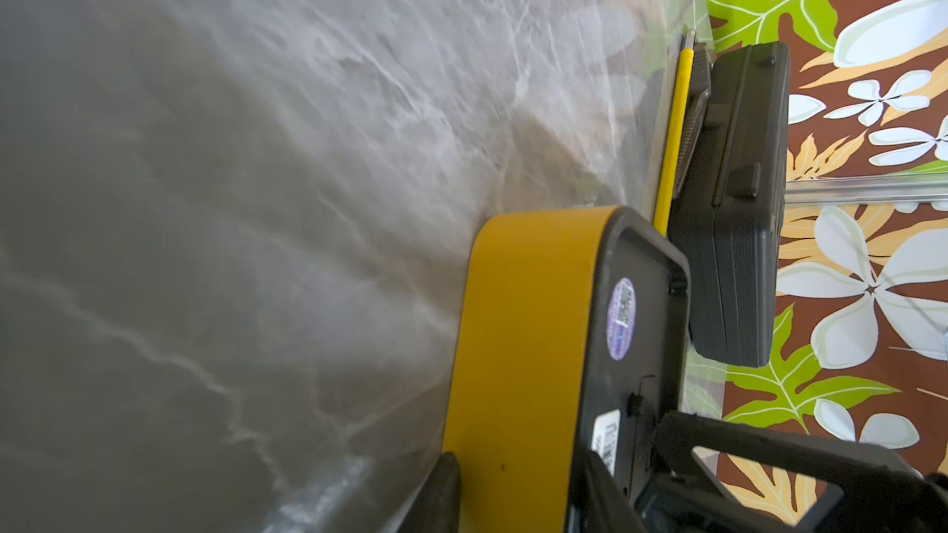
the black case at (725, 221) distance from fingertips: 222 millimeters
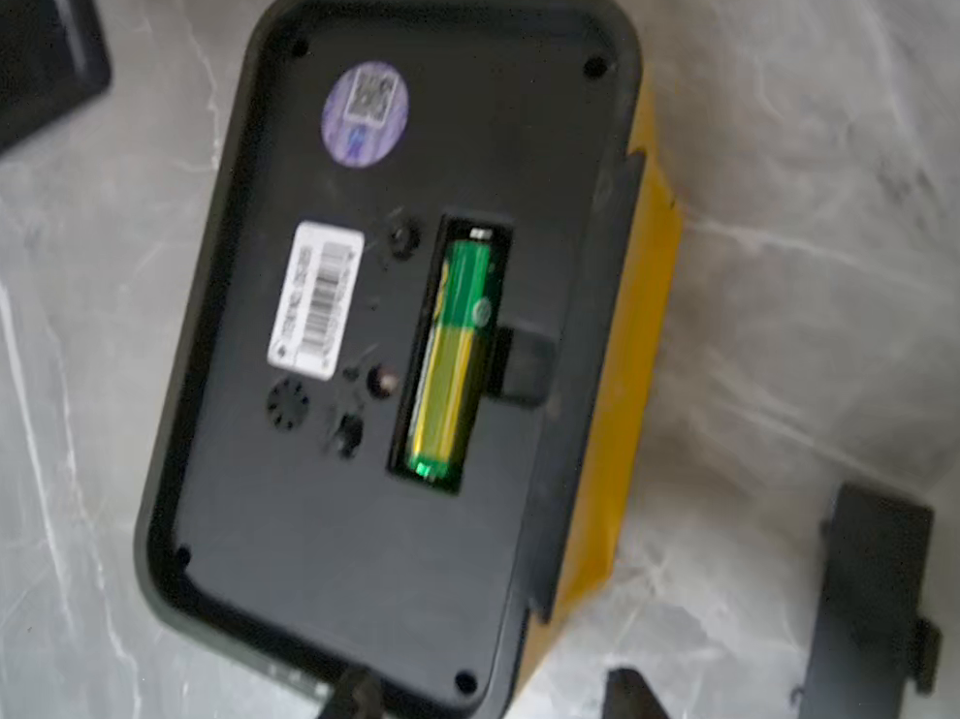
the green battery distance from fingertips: 59 millimeters
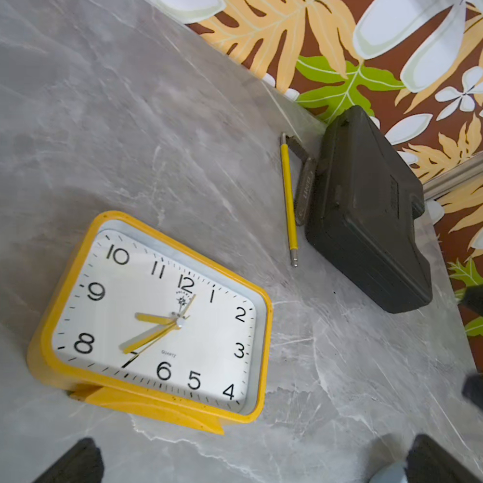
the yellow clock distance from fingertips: 129 millimeters
